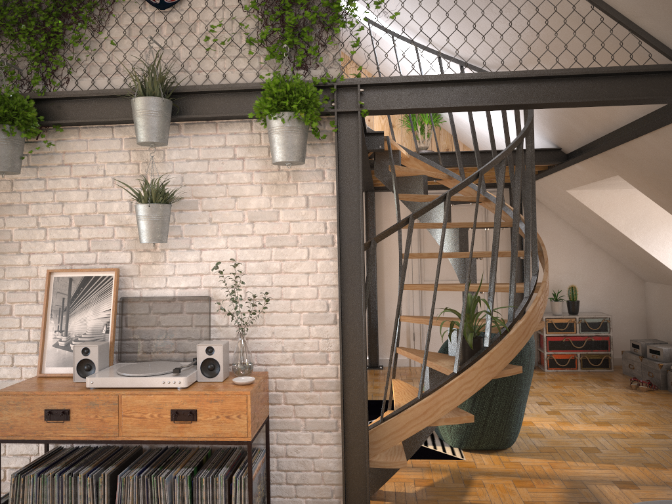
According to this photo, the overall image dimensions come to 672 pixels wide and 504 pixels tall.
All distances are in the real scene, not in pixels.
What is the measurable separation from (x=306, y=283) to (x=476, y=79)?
4.64ft

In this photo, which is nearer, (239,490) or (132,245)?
(239,490)

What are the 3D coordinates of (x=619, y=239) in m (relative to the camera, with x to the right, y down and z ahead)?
(3.25, 0.14, 6.68)

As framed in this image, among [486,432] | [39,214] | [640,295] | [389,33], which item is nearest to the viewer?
[39,214]

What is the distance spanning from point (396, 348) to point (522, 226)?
135 cm

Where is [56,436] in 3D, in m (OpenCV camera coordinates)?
(-1.35, 1.01, 2.80)

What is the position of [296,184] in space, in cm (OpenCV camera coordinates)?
(-21, -23, 320)

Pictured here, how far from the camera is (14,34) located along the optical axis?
3.31 metres

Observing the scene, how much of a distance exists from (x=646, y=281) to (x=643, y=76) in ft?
17.4

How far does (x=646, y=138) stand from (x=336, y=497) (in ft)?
10.3

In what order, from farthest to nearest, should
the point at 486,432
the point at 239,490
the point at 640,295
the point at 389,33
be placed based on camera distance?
the point at 640,295 > the point at 389,33 > the point at 486,432 > the point at 239,490

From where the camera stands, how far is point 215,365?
2949mm

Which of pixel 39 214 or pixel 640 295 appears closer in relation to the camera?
pixel 39 214

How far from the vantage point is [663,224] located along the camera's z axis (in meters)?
6.37

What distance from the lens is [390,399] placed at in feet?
13.9

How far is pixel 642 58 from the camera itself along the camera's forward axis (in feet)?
10.7

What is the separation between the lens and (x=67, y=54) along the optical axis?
3332 millimetres

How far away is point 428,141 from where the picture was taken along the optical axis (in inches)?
287

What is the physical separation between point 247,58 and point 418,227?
1882mm

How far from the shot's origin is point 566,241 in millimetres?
7669

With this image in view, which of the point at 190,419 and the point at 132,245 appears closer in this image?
the point at 190,419

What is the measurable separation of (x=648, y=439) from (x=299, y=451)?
322 centimetres

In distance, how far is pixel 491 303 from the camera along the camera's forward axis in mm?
3442
